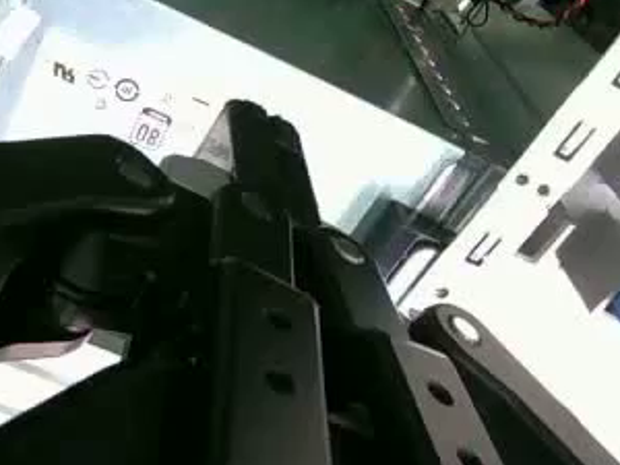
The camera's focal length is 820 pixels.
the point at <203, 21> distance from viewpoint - 20.6 cm
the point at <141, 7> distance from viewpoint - 20.0 cm
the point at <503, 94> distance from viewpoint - 27.3 cm
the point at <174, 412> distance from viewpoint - 8.4 cm
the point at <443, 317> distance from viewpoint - 12.1 cm
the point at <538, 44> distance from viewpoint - 25.3 cm
